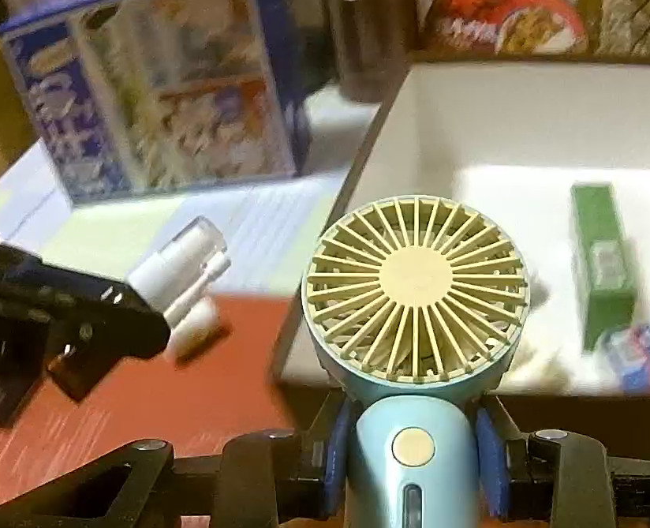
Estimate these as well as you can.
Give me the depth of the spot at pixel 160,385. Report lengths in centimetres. 41.3 centimetres
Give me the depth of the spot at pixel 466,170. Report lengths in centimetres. 53.0 centimetres
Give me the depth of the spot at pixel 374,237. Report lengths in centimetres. 15.2 centimetres
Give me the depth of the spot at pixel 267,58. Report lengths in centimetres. 49.3 centimetres
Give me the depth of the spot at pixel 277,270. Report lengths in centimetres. 48.2 centimetres
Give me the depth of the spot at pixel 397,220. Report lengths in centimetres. 15.4 centimetres
